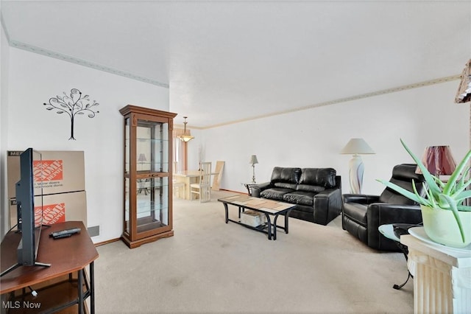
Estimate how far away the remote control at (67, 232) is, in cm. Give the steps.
Edges: (49, 235), (80, 230)
Real size parallel to the image plane ≈ 25.1 cm
Apparent size = √((80 - 49)² + (235 - 230)²) = 31 px
Focal length ≈ 200 px
Depth = focal length · real size / apparent size = 200 · 25.1 / 31 = 161.9 cm
